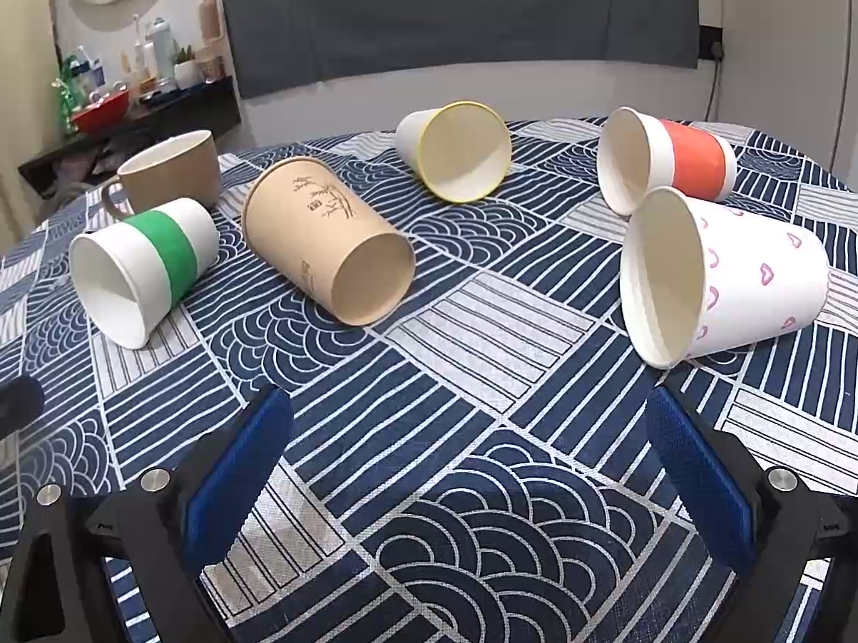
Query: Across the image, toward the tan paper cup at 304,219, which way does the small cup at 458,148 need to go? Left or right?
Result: left
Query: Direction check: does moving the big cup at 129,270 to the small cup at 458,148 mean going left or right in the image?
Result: right
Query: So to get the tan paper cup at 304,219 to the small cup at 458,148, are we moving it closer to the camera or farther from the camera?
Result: farther
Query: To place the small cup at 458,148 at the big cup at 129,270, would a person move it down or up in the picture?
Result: down
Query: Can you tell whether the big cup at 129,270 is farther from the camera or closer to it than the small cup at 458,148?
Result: closer
